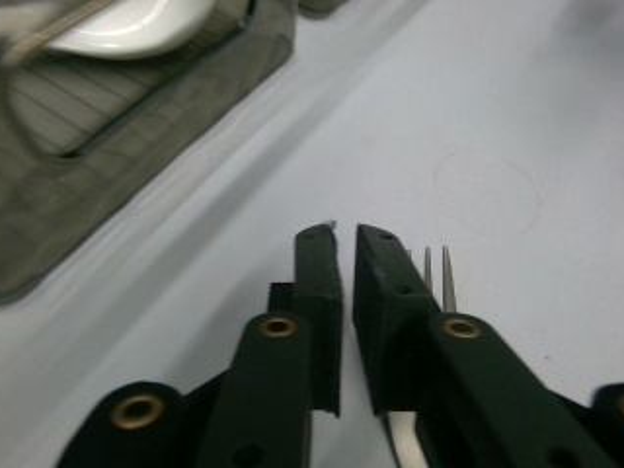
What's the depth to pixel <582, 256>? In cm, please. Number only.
14.6
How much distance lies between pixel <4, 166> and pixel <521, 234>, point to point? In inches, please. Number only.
6.1
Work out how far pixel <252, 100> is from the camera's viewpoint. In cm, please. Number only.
16.9
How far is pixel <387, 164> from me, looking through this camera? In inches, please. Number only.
6.3
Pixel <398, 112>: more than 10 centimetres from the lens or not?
yes
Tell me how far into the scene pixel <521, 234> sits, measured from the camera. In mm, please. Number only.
149
